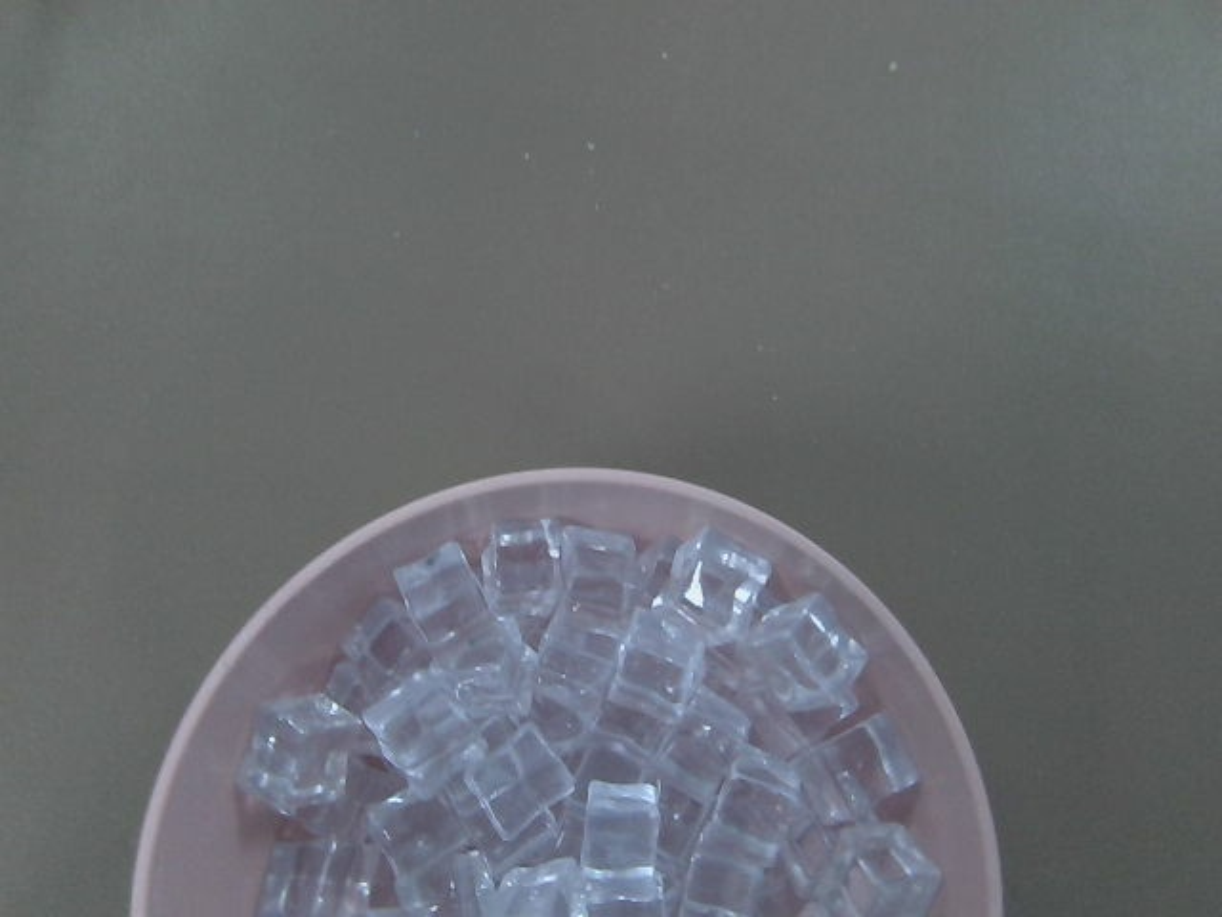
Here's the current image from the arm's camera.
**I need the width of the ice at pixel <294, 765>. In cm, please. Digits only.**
2.9

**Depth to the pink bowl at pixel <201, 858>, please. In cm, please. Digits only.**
21.7

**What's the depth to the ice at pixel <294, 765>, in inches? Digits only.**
9.1

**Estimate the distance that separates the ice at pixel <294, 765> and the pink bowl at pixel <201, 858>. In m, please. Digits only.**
0.029

